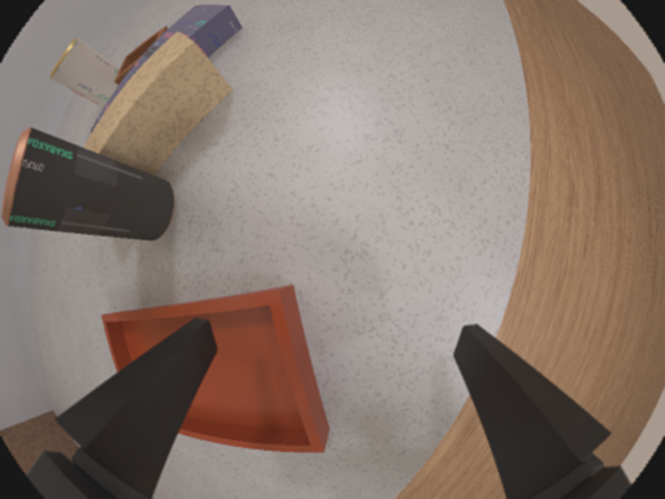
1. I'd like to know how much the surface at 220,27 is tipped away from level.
90 degrees
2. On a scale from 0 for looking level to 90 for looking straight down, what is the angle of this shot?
82 degrees
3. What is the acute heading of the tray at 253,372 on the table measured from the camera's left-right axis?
12 degrees
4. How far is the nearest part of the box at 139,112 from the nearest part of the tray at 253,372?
87 mm
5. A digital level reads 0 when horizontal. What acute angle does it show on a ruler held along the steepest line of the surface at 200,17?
1 degree
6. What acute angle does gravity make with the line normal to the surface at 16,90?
90 degrees
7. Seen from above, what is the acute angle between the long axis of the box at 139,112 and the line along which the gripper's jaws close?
42 degrees
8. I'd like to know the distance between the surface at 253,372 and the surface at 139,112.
200 mm
